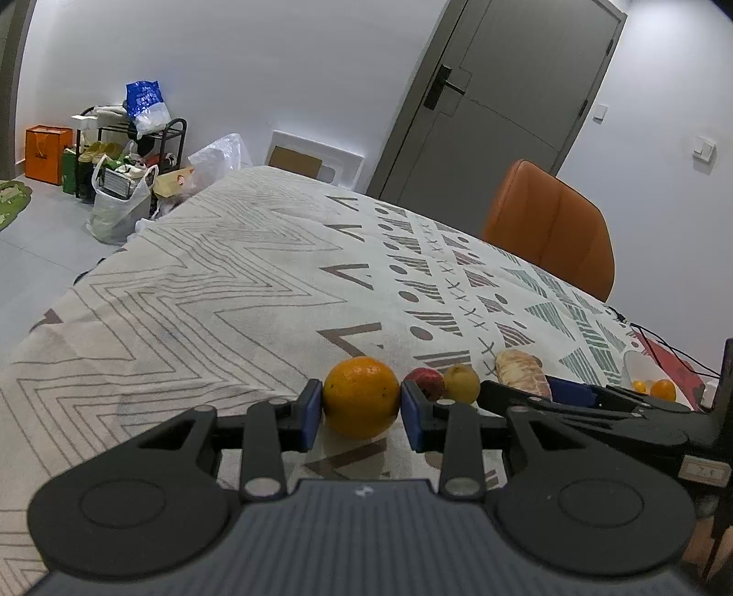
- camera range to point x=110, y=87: 117.0 cm
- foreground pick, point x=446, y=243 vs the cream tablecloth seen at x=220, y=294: The cream tablecloth seen at x=220, y=294
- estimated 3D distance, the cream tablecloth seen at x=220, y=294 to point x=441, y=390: 14.9 cm
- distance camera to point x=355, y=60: 124.5 cm
